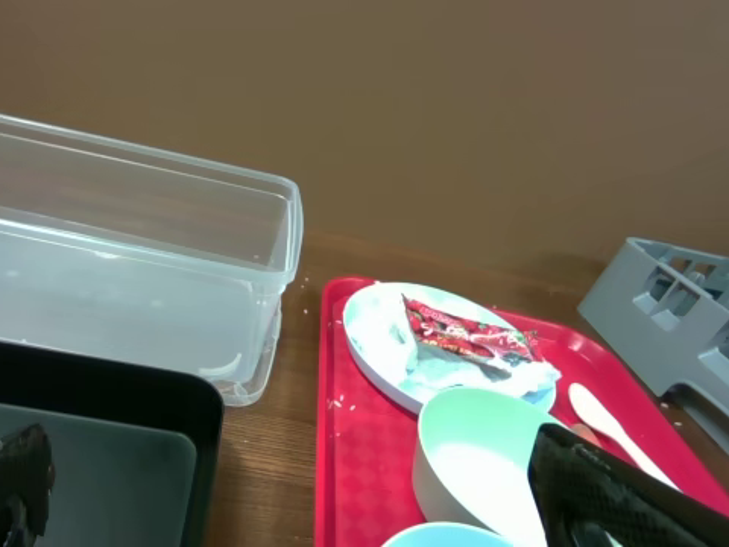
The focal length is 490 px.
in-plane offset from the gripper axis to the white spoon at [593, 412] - right by 9.8 inches and down by 8.2 inches
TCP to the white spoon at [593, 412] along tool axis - 9.6 inches
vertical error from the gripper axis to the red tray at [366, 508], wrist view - down by 7.0 inches
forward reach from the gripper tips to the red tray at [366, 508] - 5.1 inches
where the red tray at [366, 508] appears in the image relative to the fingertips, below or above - below
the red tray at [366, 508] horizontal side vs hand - right
